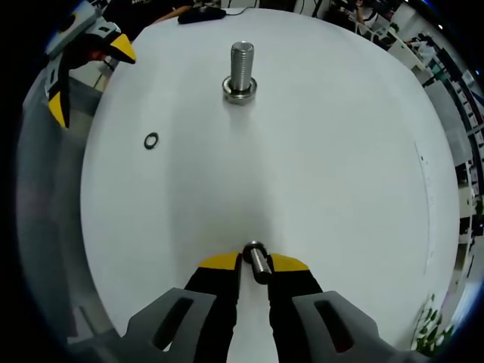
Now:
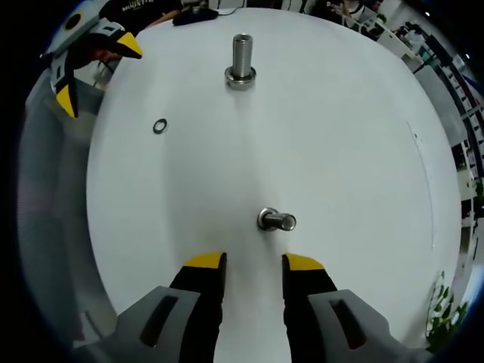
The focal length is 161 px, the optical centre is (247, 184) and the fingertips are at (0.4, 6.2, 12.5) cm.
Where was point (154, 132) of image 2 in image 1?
[145, 147]
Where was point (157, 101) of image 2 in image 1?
[152, 111]
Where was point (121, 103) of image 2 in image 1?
[117, 108]
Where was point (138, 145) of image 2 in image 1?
[131, 156]
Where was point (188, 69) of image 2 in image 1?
[186, 75]
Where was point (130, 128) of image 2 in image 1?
[123, 137]
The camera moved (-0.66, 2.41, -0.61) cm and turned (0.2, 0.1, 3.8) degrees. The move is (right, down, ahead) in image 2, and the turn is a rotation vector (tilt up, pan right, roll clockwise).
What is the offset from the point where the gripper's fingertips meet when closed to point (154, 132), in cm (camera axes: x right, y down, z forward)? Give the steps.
In image 1: (145, 147)
Lens distortion: too large to triangulate
Estimated depth ≈ 14.8 cm
Right of the camera ≈ -10.2 cm
Down from the camera ≈ -5.7 cm
Offset = (right, down, depth) - fingertips = (-10.2, -5.7, 14.8) - (0.4, 6.2, 12.5) = (-10.6, -11.9, 2.3) cm
Would closing now pinch that exact spot? no
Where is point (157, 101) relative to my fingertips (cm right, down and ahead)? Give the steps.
In image 1: (152, 111)
Lens distortion: too large to triangulate
Estimated depth ≈ 15.6 cm
Right of the camera ≈ -11.1 cm
Down from the camera ≈ -10.2 cm
Offset = (right, down, depth) - fingertips = (-11.1, -10.2, 15.6) - (0.4, 6.2, 12.5) = (-11.5, -16.4, 3.1) cm
Would closing now pinch that exact spot? no
